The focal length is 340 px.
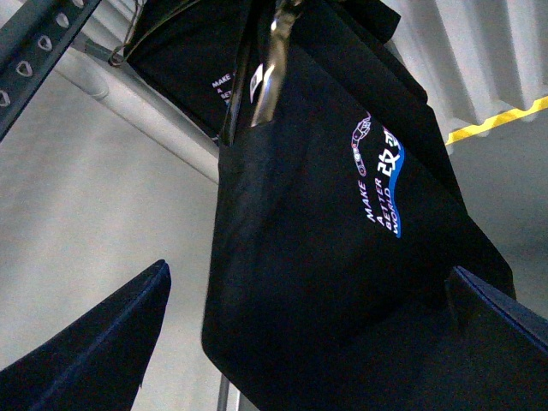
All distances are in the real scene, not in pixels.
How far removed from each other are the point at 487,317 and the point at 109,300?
91 mm

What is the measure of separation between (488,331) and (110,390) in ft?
0.290

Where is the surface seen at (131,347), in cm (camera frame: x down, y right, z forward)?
(3.2, -3.3, 7.9)

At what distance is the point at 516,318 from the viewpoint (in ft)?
0.248

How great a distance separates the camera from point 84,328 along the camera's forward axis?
0.231 ft

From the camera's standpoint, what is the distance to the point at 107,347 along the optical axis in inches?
2.76

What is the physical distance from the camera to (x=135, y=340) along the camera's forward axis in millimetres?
81

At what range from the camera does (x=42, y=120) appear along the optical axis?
0.196 metres

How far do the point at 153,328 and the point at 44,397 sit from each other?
0.120 ft

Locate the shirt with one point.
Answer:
(325, 274)

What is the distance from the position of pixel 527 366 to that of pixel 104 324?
9.0 cm

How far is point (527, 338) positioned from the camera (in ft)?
0.236

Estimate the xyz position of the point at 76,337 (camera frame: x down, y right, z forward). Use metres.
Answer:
(0.026, -0.040, 0.068)

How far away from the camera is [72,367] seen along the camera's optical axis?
0.061m

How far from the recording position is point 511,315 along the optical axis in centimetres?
7.7
